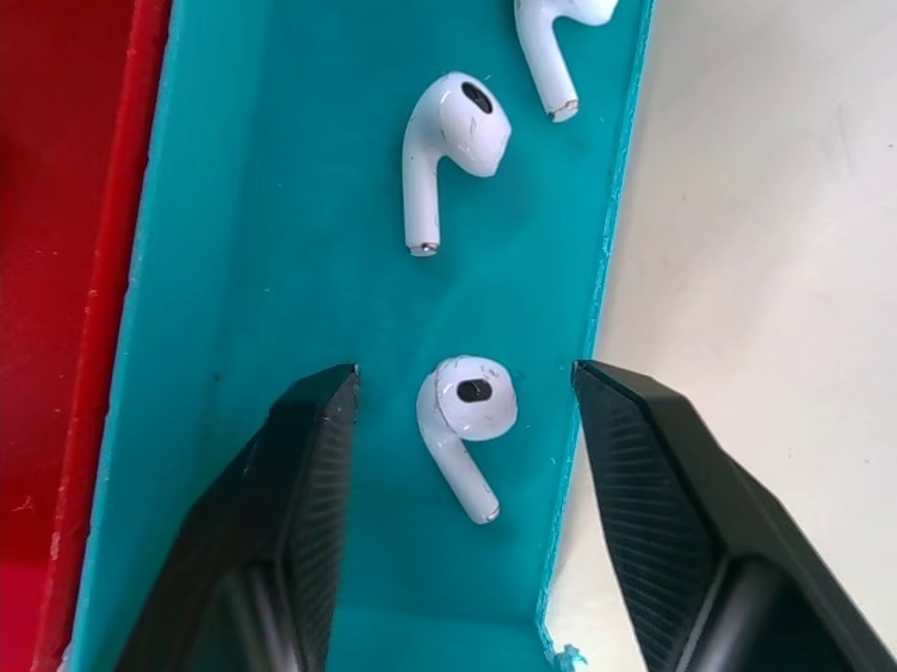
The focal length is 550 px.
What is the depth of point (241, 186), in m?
0.116
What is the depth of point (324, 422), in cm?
7.7
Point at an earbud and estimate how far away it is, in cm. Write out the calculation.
Pixel: (459, 122)
Opposite edges: (411, 250), (478, 81)
Span in the image = sqrt((478 - 411)**2 + (250 - 81)**2) = 182 px
Real span ~ 3.4 cm
Distance = focal length * real span / span in the image = 550 * 3.4 / 182 = 10.3 cm
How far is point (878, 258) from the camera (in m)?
0.132
